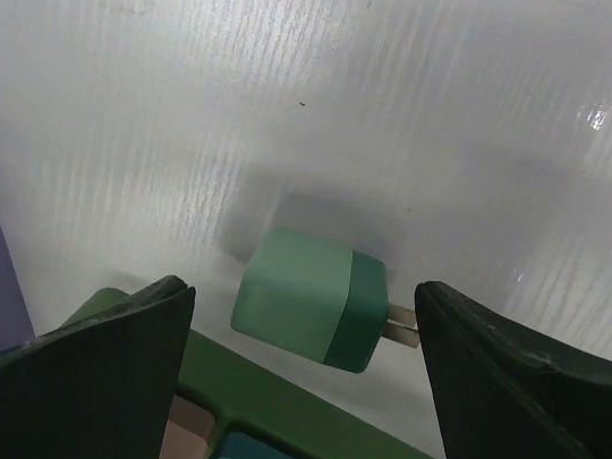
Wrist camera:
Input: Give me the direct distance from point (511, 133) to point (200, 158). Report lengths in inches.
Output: About 4.3 inches, straight-line.
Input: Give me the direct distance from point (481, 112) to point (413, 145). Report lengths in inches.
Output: About 0.9 inches, straight-line.
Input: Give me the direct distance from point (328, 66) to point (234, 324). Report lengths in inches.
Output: About 3.5 inches, straight-line.
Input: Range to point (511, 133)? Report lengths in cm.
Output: Point (511, 133) sits about 14.6 centimetres away.
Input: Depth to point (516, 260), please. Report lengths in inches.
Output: 6.4 inches, roughly.
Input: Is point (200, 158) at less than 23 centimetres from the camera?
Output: yes
